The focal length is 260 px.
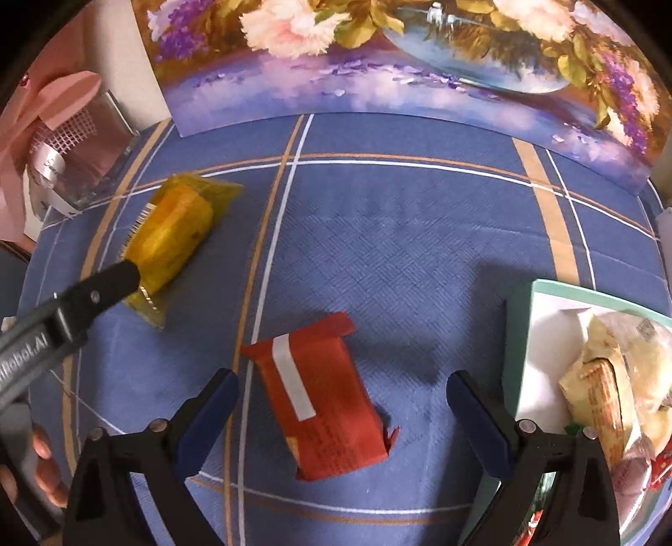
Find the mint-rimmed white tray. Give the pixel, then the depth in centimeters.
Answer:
(541, 335), 11.8 centimeters

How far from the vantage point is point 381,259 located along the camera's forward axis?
145mm

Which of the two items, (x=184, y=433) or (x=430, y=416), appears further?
(x=430, y=416)

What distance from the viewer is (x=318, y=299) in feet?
0.465

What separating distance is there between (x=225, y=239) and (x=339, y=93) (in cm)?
15.9

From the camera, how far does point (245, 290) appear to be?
0.485ft

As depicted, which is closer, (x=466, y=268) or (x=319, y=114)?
(x=466, y=268)

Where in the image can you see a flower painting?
(378, 54)

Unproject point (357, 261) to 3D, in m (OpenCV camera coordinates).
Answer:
(0.010, -0.020, 0.146)

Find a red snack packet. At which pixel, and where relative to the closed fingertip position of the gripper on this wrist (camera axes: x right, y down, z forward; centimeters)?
(322,400), offset (-0.8, 0.8, -2.6)

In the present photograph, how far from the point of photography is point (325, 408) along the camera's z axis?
0.334 feet

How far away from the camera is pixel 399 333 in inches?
5.19

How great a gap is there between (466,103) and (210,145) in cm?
24.4

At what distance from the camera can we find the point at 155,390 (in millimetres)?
134

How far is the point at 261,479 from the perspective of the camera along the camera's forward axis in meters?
0.114

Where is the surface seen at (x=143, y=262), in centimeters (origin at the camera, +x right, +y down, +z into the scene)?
(-12.1, -2.0, 12.4)

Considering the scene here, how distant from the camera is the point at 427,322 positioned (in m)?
0.132

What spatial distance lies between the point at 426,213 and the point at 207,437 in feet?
0.541

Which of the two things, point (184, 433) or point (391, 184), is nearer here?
point (184, 433)

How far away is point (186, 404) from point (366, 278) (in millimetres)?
109
